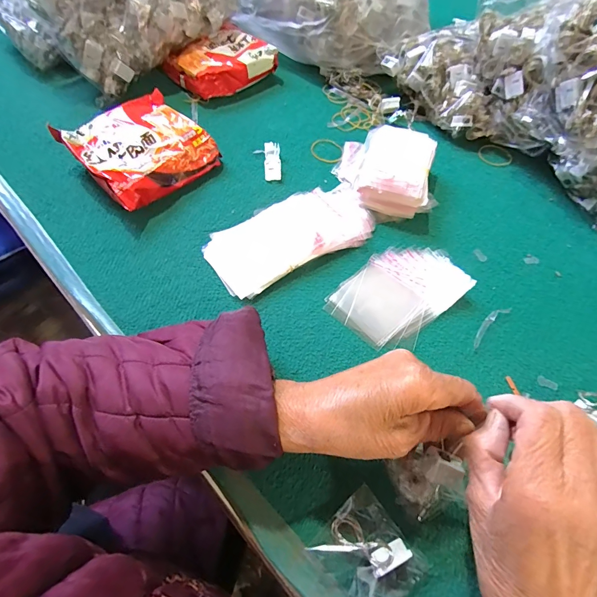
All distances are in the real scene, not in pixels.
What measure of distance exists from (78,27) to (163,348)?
0.454 meters

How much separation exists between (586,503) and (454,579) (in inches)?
5.12

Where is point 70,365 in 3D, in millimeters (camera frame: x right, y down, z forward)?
(-162, 48, 249)

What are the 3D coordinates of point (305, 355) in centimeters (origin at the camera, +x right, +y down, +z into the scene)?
(0.6, 5.3, 32.5)

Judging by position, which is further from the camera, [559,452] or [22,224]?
[22,224]

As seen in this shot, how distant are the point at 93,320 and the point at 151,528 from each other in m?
0.230

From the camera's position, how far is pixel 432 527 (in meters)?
0.261

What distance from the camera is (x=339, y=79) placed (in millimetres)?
525

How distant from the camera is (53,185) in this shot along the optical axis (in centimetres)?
41.1

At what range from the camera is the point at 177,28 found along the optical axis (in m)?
0.495

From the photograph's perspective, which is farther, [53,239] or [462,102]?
[462,102]

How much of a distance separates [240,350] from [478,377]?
22.6cm

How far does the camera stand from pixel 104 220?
38.8 cm

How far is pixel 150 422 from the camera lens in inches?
8.91

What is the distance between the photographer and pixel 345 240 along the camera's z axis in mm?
380

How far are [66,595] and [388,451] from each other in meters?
0.165

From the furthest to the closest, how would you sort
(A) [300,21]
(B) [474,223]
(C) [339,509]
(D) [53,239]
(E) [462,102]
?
(A) [300,21]
(E) [462,102]
(B) [474,223]
(D) [53,239]
(C) [339,509]

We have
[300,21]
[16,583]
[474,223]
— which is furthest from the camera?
[300,21]

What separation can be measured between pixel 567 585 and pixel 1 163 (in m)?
0.634

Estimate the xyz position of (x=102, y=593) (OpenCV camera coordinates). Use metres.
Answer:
(-0.083, 0.125, 0.149)

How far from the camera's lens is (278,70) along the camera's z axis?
0.560 m

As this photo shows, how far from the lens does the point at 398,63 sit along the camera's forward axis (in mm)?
493

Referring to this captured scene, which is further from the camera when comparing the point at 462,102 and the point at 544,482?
the point at 462,102
